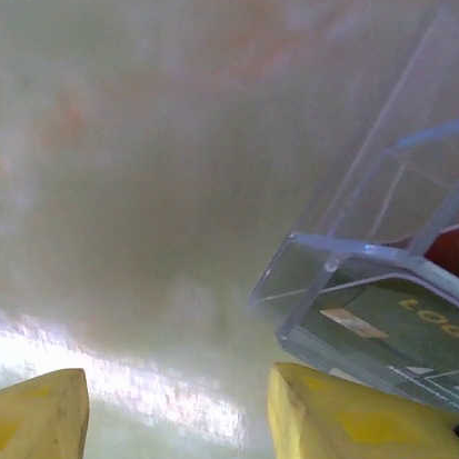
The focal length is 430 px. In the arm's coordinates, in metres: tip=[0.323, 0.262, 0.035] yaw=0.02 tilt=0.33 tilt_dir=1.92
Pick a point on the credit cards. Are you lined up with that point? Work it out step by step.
Credit cards: at (417, 339)
Where the gripper would land: (186, 345)
Offset right in the picture ~ 0.046 m
Offset up in the picture ~ 0.014 m
Picture right, in the arm's axes = (cos(yaw), sin(yaw)) = (cos(0.02), sin(0.02)) = (1.000, 0.020)
Picture up, in the arm's axes = (-sin(yaw), cos(yaw)) = (-0.020, 1.000)
Move = offset right * picture right + offset up * picture up = 0.046 * (1.000, 0.020) + 0.014 * (-0.020, 1.000) = (0.046, 0.015) m
New position = tip + move = (0.323, 0.262) + (0.046, 0.015) = (0.369, 0.277) m
Distance to move = sqrt(0.046**2 + 0.015**2) = 0.048 m
Lined up (within 0.02 m)? 0.048 >= 0.02, so no
